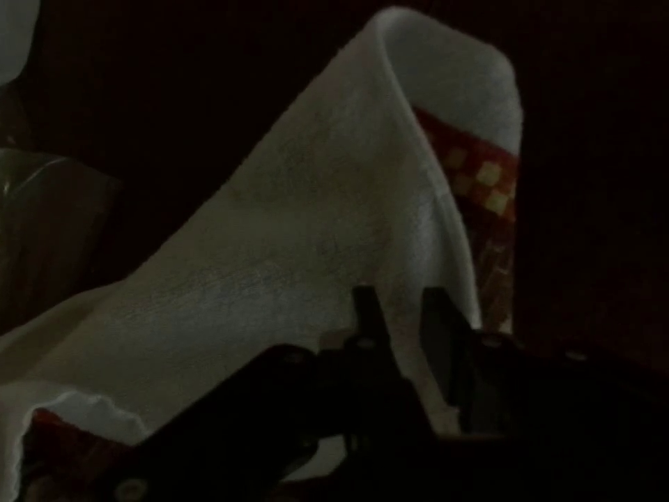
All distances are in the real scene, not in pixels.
The segment joining the spot at pixel 62,411 and the spot at pixel 648,288 has a length of 22.7 cm.
Checking the spot at pixel 62,411 against the spot at pixel 433,337, the one with less depth is the spot at pixel 433,337.
Given the spot at pixel 436,219 and the spot at pixel 148,317, the farther one from the lens is the spot at pixel 148,317.
The distance from the spot at pixel 436,219 to the spot at pixel 486,157 is 2.7 cm.
Relative to the camera, the spot at pixel 612,322 sits at a depth of 18.8 cm.
The spot at pixel 486,157 appears at a camera distance of 17.6 cm.
